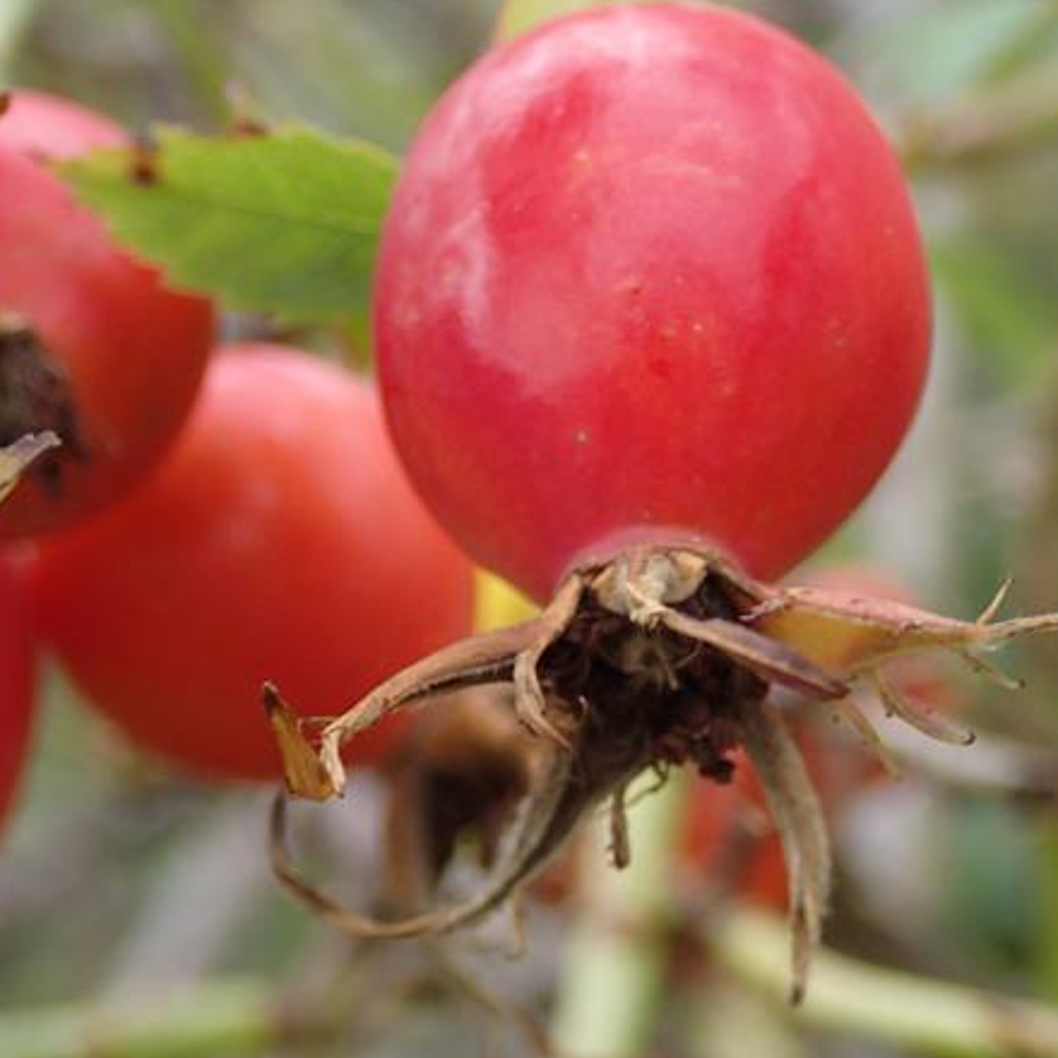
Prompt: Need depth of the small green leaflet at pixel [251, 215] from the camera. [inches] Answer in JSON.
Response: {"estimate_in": 4.9}

